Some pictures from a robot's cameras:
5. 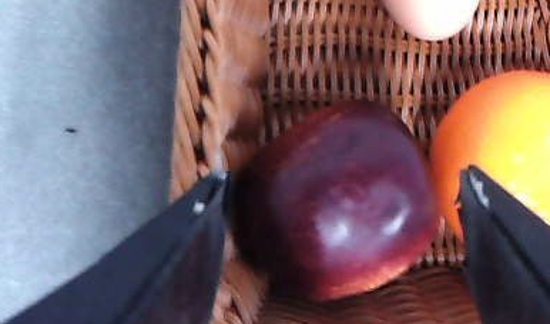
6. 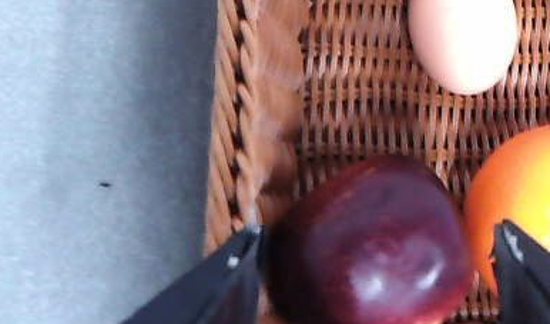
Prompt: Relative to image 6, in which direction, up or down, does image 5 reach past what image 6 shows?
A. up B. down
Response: B

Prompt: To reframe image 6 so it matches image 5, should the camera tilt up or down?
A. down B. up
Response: A

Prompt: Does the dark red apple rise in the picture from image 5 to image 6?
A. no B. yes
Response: A

